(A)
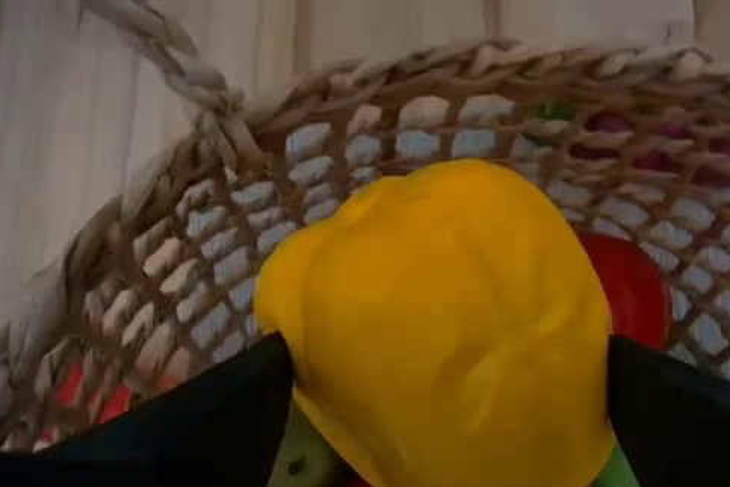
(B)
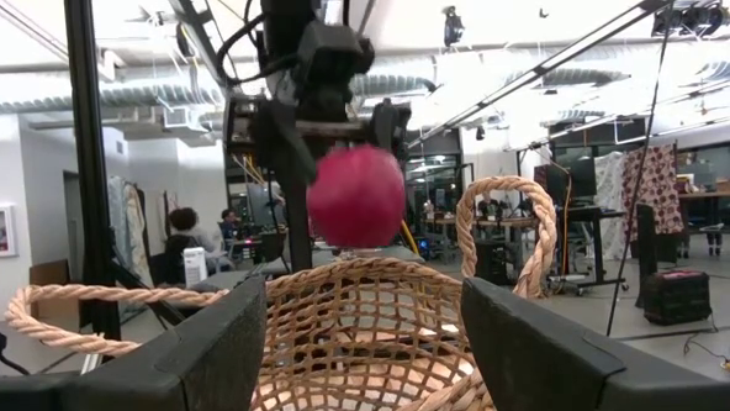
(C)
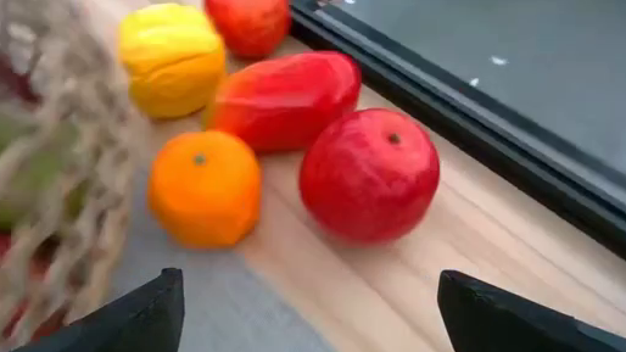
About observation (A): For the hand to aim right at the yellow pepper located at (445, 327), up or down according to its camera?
up

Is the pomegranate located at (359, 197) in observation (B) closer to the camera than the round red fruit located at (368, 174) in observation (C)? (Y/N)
N

